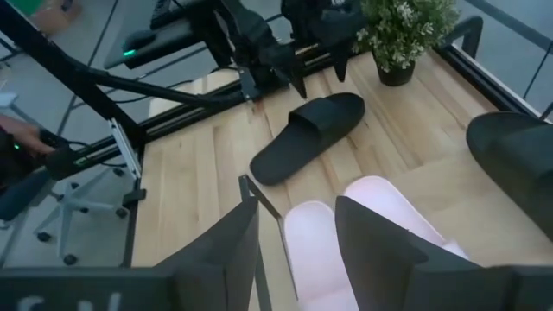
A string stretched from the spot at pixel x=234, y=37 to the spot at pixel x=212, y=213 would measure 36.1 cm.
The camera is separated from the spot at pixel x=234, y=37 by 57.5 cm.
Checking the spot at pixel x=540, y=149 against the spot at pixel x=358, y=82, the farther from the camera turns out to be the spot at pixel x=358, y=82.
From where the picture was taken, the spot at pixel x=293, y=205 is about 49.6 cm away.
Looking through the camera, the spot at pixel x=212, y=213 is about 54.5 cm away.
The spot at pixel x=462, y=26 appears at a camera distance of 55.2 cm.
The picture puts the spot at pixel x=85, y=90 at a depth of 59.7 cm.
